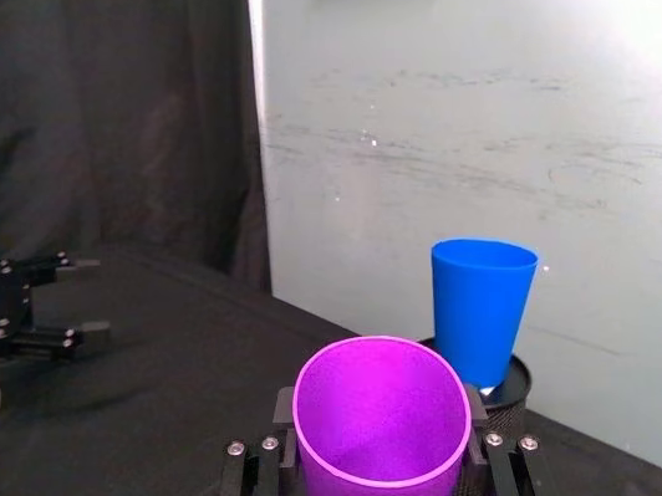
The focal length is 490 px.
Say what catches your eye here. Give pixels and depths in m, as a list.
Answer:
- purple cup [380,427]: 0.171 m

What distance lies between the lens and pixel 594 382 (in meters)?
0.662

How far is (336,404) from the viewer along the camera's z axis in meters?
0.167

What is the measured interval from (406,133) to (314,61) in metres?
0.250

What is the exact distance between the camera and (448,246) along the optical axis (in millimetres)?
323

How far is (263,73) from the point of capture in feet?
3.361

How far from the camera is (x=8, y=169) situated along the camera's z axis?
0.766m

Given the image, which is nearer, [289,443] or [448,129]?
[289,443]

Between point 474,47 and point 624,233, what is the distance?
1.052ft

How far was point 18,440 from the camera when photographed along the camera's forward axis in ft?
1.281

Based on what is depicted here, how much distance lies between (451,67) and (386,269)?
0.361 meters

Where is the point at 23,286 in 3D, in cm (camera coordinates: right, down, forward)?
(-23.8, 3.0, 38.1)

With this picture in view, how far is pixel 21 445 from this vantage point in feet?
1.261

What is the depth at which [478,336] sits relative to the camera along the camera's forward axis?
28.6 centimetres

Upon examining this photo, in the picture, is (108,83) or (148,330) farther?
(108,83)

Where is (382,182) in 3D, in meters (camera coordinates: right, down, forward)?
(0.091, -0.115, 0.856)

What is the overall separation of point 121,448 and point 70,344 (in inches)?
3.72

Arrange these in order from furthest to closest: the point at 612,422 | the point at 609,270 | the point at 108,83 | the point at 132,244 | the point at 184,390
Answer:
1. the point at 132,244
2. the point at 108,83
3. the point at 612,422
4. the point at 609,270
5. the point at 184,390
